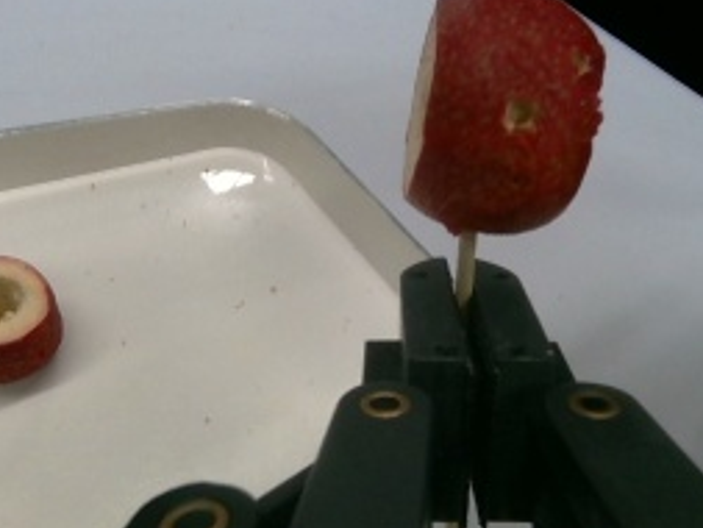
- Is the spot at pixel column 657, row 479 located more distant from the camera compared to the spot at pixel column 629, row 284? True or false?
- false
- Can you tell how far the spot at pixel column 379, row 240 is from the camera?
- about 211 mm
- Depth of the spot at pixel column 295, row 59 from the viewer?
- about 308 mm
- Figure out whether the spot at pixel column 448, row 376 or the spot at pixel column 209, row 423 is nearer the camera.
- the spot at pixel column 448, row 376
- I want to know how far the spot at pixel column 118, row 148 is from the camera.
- about 215 mm
